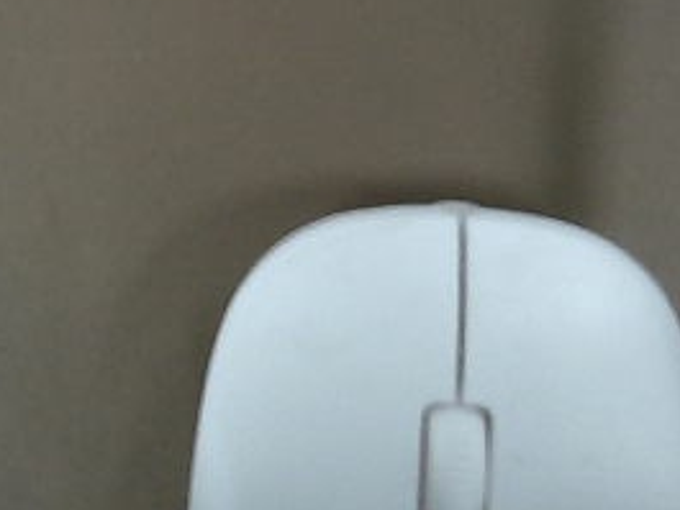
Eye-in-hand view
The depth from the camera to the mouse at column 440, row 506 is 135 millimetres.
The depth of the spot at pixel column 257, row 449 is 134 millimetres.
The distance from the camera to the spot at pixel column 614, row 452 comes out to 135 millimetres.
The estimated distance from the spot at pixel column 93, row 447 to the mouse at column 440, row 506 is 46 millimetres.
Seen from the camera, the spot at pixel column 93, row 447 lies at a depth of 152 millimetres.
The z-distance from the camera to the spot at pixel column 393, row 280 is 134 millimetres.
